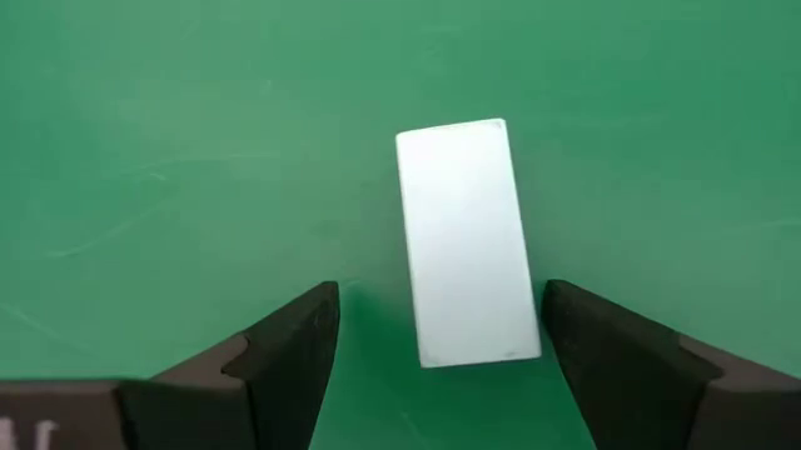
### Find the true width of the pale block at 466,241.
Approximately 2.5 cm

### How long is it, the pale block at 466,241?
Approximately 5.3 cm

